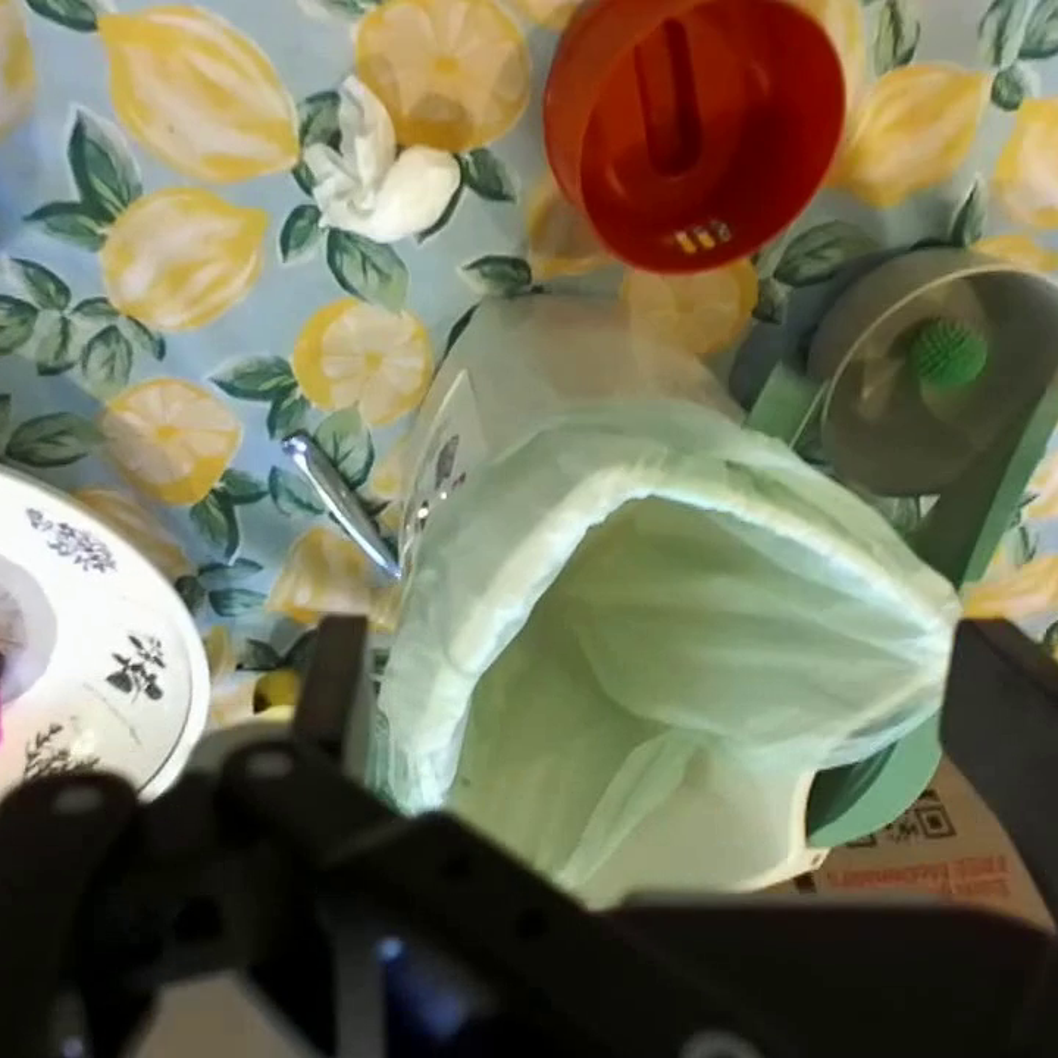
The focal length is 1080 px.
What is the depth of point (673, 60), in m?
0.491
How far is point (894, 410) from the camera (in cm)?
63.9
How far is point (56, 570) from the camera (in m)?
0.606
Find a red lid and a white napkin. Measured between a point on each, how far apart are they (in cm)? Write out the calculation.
Red lid: pixel (697, 83), depth ≈ 49.9 cm
White napkin: pixel (382, 193), depth ≈ 47.5 cm
Difference across the image ≈ 15.5 cm
Depth difference = 49.9 − 47.5 = 2.4 cm
Total distance = √(difference across the image² + depth difference²) = √(15.5² + 2.4²) = 15.7 cm
